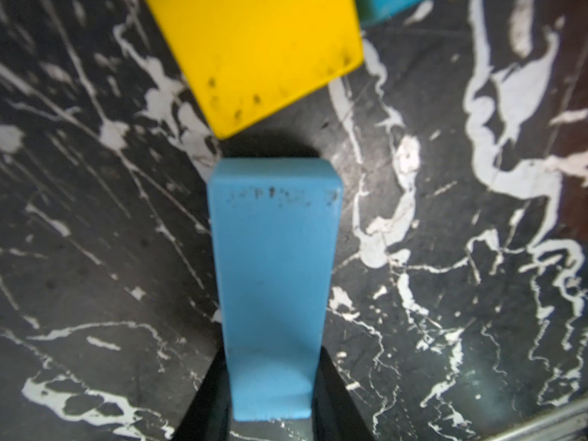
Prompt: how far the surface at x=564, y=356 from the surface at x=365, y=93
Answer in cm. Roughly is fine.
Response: 17 centimeters

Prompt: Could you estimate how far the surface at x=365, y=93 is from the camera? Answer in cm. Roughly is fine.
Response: 6 centimeters

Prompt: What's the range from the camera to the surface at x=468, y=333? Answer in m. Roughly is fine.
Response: 0.12 meters

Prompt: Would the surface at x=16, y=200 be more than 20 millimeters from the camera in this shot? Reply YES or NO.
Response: YES

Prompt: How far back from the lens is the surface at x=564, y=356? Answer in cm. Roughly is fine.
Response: 14 centimeters

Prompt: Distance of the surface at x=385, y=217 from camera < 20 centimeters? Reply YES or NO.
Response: YES

